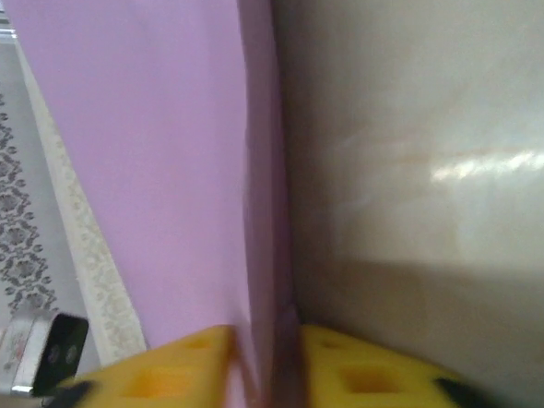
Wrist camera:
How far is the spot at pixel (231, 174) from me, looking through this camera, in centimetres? I'd say 8.5 cm.
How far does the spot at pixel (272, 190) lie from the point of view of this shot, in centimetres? About 7.9 cm from the camera.
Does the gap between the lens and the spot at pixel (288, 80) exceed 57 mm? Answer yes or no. Yes.
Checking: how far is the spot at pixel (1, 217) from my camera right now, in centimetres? It's roughly 61.1 cm from the lens.
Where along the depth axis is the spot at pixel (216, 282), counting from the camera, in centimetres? The spot at pixel (216, 282) sits about 10.2 cm away.
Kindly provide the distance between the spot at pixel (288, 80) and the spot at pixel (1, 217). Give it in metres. Estimated: 0.709 m.
